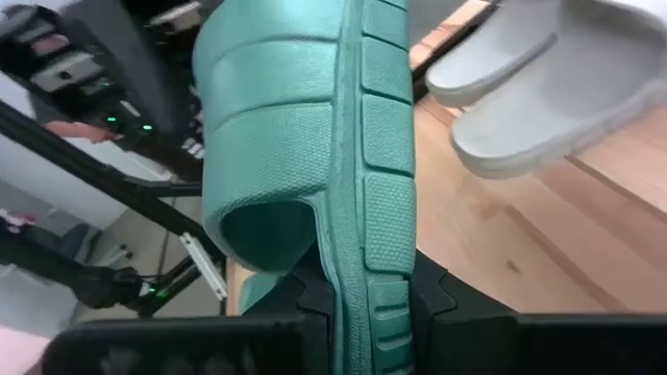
what is distance of the strap at 261,125 to the camera
I need it in metres. -> Measured from the camera, the strap at 261,125 is 0.088 meters away.
what is distance of pixel 18,192 to the camera
I need it in metres. -> Measured from the camera, pixel 18,192 is 3.464 meters away.
what is distance of pixel 301,30 to the camera
I need it in metres. -> Measured from the camera, pixel 301,30 is 0.094 meters away.
what is distance of pixel 364,222 to the camera
I need it in metres. -> Measured from the camera, pixel 364,222 is 0.078 meters away.
what is distance of pixel 449,235 to the camera
I need it in metres. -> Measured from the camera, pixel 449,235 is 0.444 meters away.
what is distance of pixel 560,44 to the camera
I need it in metres. -> Measured from the camera, pixel 560,44 is 0.280 meters away.
which is nearer, pixel 295,65 or pixel 146,334 -> When pixel 295,65 and pixel 146,334 are compared by distance to the camera, the closer is pixel 146,334.
